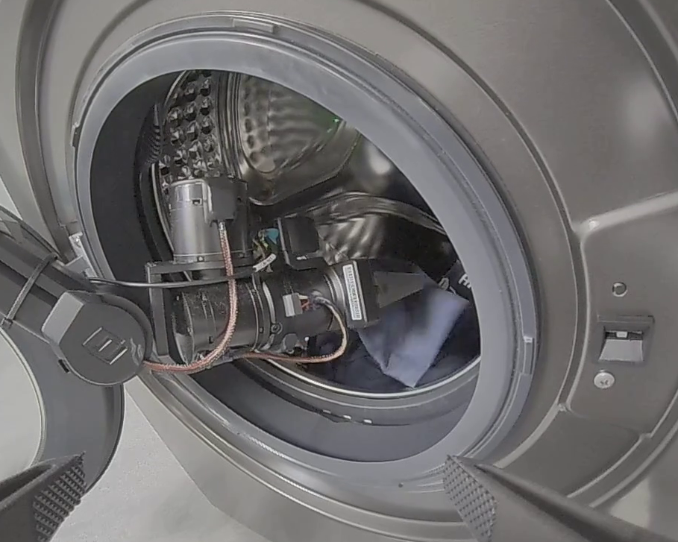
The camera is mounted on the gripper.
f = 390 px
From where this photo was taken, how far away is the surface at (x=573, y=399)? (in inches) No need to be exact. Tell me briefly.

In this image, the depth of the surface at (x=573, y=399) is roughly 6 in.

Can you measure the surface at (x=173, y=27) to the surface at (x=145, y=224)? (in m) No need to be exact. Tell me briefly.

The surface at (x=173, y=27) and the surface at (x=145, y=224) are 0.22 m apart.

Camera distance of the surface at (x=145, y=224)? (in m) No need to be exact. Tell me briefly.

The surface at (x=145, y=224) appears at a camera distance of 0.32 m.

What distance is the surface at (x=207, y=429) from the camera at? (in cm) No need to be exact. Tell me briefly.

The estimated depth of the surface at (x=207, y=429) from the camera is 39 cm.

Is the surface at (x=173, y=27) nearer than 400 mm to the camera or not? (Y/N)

Y

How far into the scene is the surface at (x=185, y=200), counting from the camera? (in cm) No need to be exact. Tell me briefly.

From the lens, the surface at (x=185, y=200) is about 23 cm away.

